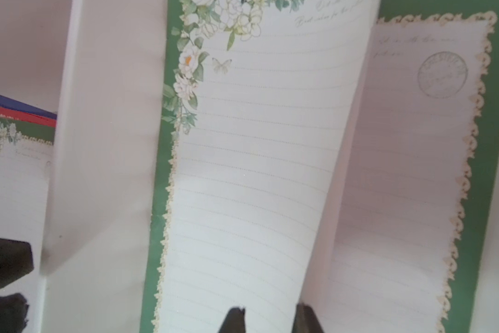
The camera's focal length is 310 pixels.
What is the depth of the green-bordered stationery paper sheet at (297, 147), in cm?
16.8
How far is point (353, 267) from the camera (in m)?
0.160
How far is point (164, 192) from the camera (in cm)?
20.4
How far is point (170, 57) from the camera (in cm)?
19.3
